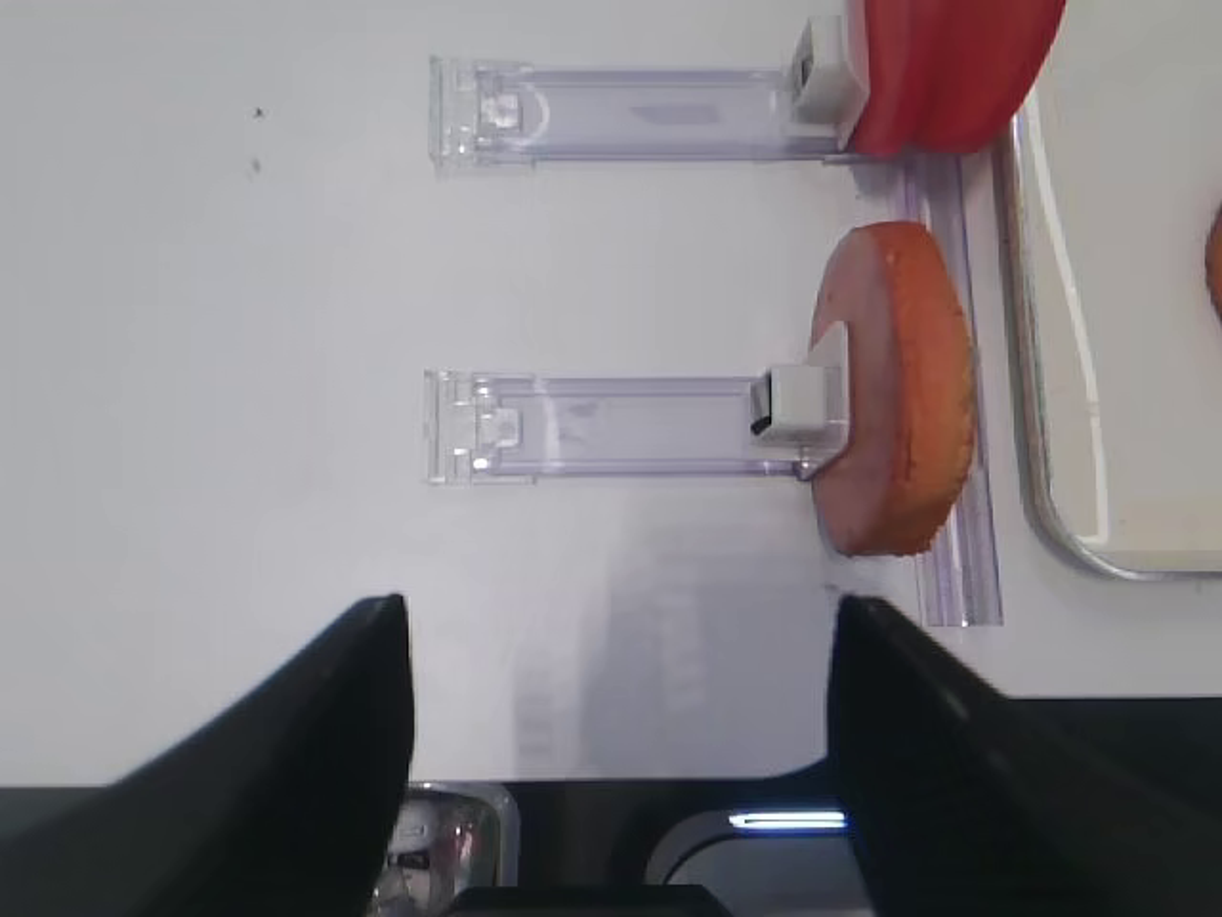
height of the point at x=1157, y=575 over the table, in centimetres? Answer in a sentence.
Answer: It's 1.7 cm up.
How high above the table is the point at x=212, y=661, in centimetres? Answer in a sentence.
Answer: It's 0.0 cm up.
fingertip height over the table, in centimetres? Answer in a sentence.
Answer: The drop is 19.0 cm.
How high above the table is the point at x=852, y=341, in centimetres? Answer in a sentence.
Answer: Its height is 6.5 cm.
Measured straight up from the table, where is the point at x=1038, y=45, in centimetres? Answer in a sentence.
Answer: It's 7.6 cm up.
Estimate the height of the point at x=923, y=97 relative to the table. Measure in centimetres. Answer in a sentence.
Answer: It's 6.1 cm up.
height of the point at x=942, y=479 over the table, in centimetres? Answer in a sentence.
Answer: Its height is 9.1 cm.
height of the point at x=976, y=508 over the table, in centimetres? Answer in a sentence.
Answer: It's 0.0 cm up.
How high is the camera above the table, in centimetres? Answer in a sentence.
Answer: It's 31.4 cm up.
